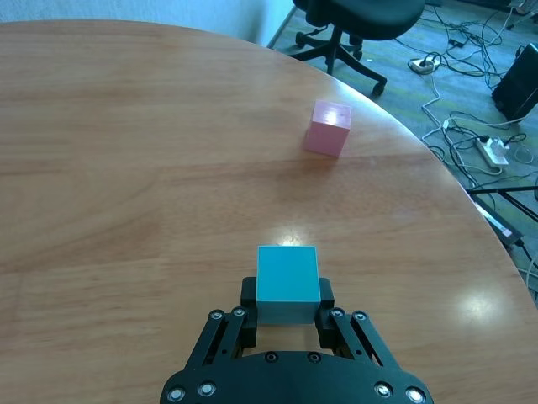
[request] What width must the gripper clear to close on the blue block? Use a full sentence.
[reply] Width-wise, the blue block comes in at 1.2 in.
